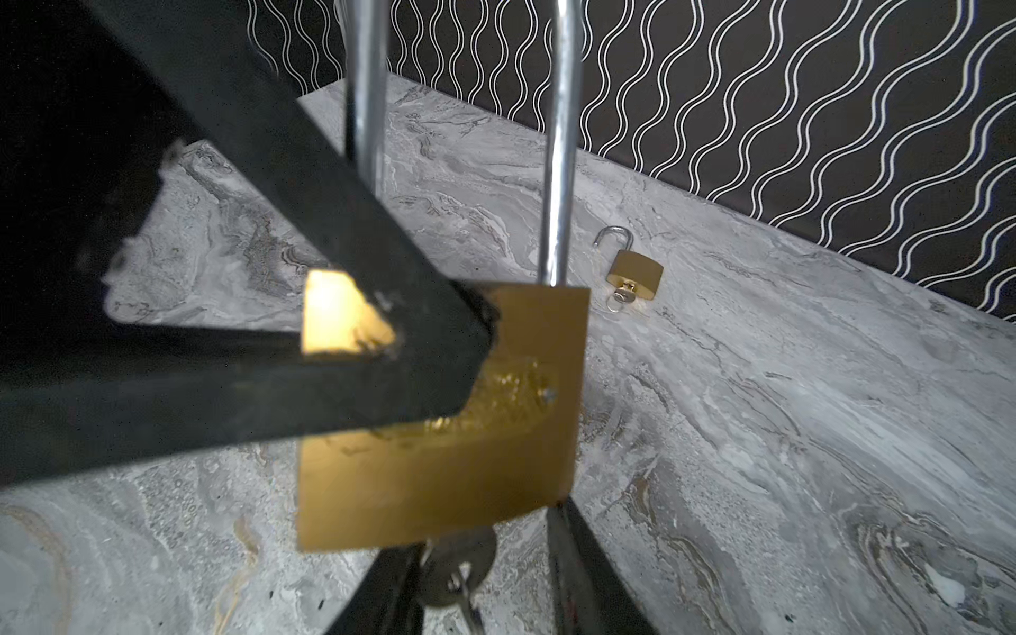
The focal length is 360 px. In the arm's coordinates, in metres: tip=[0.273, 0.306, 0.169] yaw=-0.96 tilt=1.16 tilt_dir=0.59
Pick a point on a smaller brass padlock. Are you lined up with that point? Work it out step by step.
Smaller brass padlock: pixel (636, 272)
Going straight down, the gripper lands at: (485, 510)
Error right in the image ≈ 0.159 m
Error up in the image ≈ 0.231 m
Image right, in the arm's axes = (cos(yaw), sin(yaw)) = (cos(-0.96), sin(-0.96)) = (0.574, -0.819)
Image up, in the arm's axes = (-sin(yaw), cos(yaw)) = (0.819, 0.574)
Move = error right * image right + error up * image up = 0.159 * (0.574, -0.819) + 0.231 * (0.819, 0.574) = (0.280, 0.002) m
Goal = tip + move = (0.273, 0.306) + (0.280, 0.002) = (0.553, 0.308) m
Length of the move = sqrt(0.280^2 + 0.002^2) = 0.280 m
Lined up (within 0.02 m)? 0.280 >= 0.02, so no
